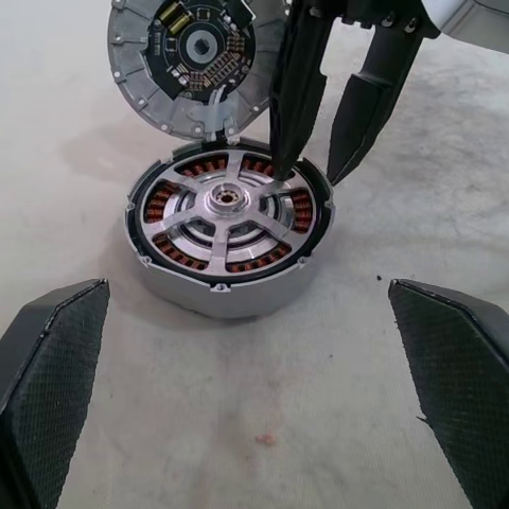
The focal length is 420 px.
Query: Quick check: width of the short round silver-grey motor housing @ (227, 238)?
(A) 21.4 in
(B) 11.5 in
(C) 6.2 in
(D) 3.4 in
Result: D
